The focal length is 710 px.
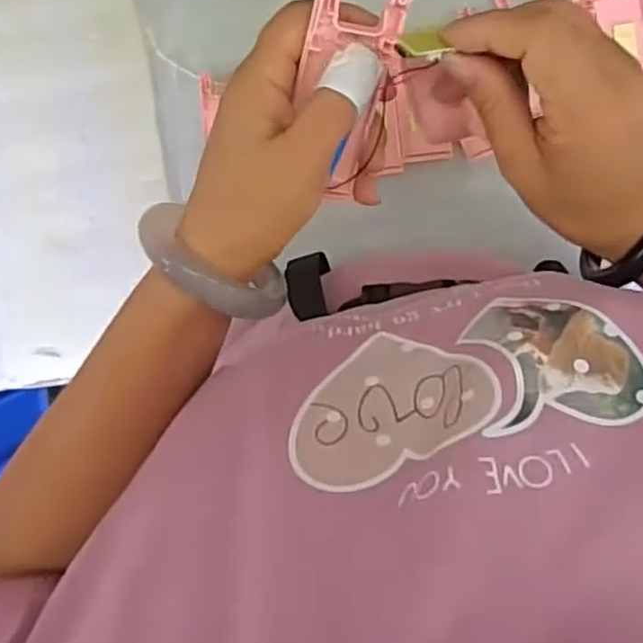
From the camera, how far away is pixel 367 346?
0.306 metres

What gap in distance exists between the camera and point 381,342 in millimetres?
307

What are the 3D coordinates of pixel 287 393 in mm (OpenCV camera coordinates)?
(-12, 24, 290)

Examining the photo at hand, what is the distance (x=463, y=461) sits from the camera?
0.245 meters

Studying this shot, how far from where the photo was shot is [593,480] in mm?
242

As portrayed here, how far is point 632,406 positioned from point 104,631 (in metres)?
0.185

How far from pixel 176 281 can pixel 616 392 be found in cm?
17.6

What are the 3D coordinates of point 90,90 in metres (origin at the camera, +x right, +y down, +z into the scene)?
(-0.188, -0.191, 0.559)

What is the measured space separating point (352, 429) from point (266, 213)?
0.088m

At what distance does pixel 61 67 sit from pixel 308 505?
0.454 meters

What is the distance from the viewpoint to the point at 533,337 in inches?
10.75

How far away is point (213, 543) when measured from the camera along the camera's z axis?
254 mm

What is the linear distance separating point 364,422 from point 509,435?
2.15 inches

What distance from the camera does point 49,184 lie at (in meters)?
0.577

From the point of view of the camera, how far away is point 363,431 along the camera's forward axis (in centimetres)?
27.6

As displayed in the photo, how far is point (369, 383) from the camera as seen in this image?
29.2cm

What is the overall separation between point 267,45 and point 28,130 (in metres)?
0.362

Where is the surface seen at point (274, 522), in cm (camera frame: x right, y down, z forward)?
(-1.4, 6.0, 25.1)
